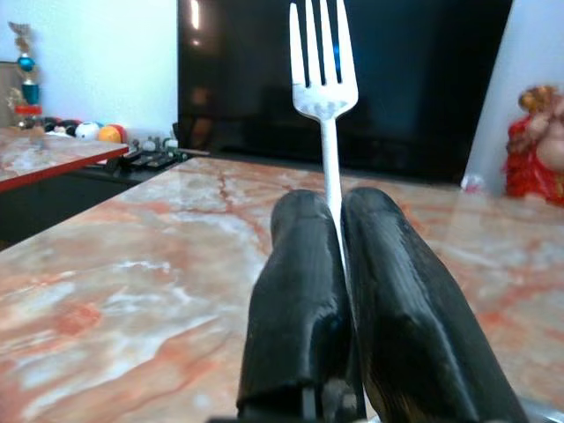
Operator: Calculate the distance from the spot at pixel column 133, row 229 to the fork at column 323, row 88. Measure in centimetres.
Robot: 43.2 cm.
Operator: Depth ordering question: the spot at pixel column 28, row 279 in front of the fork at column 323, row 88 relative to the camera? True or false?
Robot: False.
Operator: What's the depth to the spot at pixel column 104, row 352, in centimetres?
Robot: 27.8 cm.
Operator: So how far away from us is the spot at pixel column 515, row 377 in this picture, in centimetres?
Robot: 29.2 cm.
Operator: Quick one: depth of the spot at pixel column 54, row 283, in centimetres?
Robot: 35.6 cm.
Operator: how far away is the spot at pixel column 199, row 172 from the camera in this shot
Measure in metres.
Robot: 0.789 m.
